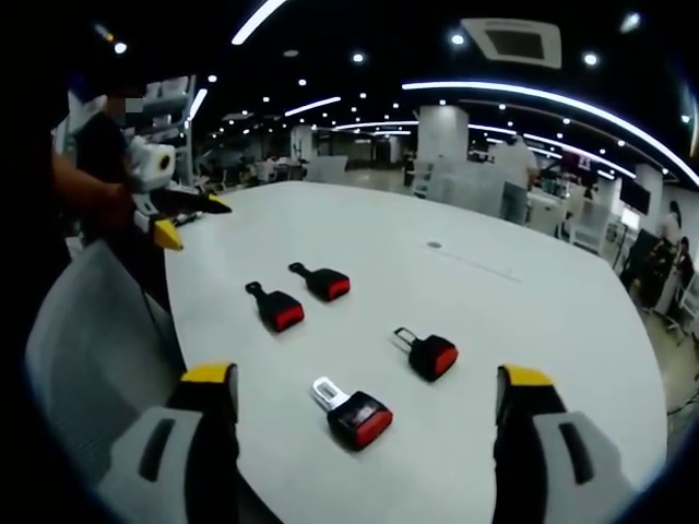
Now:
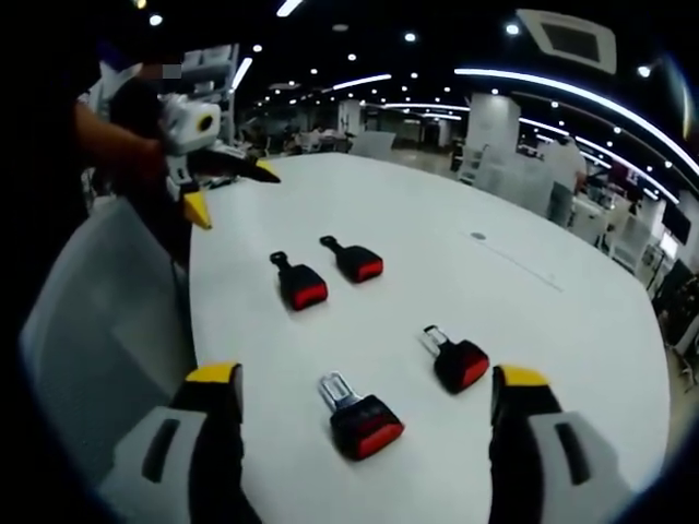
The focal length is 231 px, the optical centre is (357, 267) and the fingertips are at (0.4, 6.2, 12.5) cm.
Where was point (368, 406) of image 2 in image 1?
[358, 401]
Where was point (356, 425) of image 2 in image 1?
[350, 420]
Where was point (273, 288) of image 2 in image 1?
[253, 315]
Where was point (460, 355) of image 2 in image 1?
[429, 347]
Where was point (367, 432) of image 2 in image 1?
[361, 424]
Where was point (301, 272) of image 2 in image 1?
[277, 297]
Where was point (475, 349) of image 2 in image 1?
[442, 341]
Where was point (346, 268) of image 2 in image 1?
[317, 289]
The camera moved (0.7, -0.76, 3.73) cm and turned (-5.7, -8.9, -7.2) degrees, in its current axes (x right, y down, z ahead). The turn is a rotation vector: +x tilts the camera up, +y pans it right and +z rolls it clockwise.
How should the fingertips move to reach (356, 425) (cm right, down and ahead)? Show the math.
Same point in image 1: (350, 420)
Lens distortion: too large to triangulate
Estimated depth ≈ 15.0 cm
Right of the camera ≈ -0.1 cm
Down from the camera ≈ 12.4 cm
From the fingertips = (right, down, depth) − fingertips = (-0.1, 12.4, 15.0) − (0.4, 6.2, 12.5) = (-0.5, 6.2, 2.5) cm
Between the fingers? no
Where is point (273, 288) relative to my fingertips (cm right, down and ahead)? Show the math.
Same point in image 1: (253, 315)
Lens distortion: too large to triangulate
Estimated depth ≈ 32.8 cm
Right of the camera ≈ -12.5 cm
Down from the camera ≈ 3.2 cm
From the fingertips = (right, down, depth) − fingertips = (-12.5, 3.2, 32.8) − (0.4, 6.2, 12.5) = (-12.9, -3.0, 20.3) cm
Between the fingers? no
